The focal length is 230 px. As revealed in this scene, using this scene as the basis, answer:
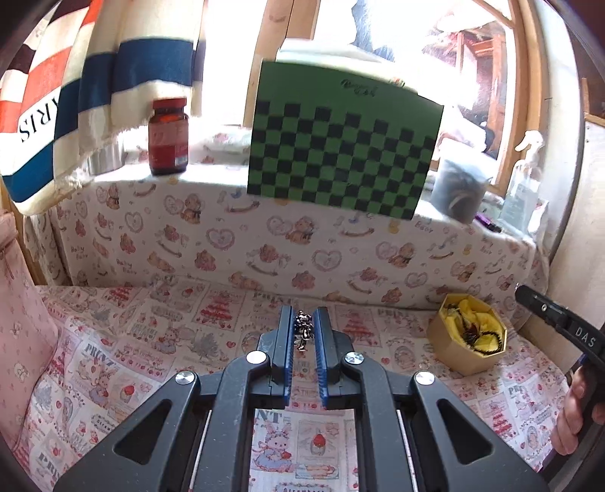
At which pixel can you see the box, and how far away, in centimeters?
(450, 348), 22.3 centimeters

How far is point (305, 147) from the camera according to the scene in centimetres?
19.2

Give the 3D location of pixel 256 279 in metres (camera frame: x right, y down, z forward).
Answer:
(-0.059, 0.035, 0.304)

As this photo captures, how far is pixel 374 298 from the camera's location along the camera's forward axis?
0.320 m

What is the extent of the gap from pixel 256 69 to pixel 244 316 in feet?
1.254

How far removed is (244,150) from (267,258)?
0.167m

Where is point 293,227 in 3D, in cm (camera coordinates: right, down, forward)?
(-0.9, -2.9, 26.2)

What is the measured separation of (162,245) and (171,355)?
151 millimetres

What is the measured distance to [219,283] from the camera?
309mm

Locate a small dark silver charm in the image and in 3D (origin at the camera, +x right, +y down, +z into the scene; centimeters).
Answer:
[303,330], at (0.1, 4.0, 11.5)

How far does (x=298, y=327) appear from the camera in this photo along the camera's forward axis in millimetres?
115

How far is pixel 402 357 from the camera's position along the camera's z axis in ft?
0.786

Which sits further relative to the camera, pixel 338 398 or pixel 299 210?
pixel 299 210

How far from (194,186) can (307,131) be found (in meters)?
0.141

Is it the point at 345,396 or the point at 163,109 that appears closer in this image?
the point at 345,396

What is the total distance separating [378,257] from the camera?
28.1 cm

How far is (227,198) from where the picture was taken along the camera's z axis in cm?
24.4

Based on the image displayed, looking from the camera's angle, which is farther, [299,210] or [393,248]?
[393,248]

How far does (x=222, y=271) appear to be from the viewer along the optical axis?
11.73 inches
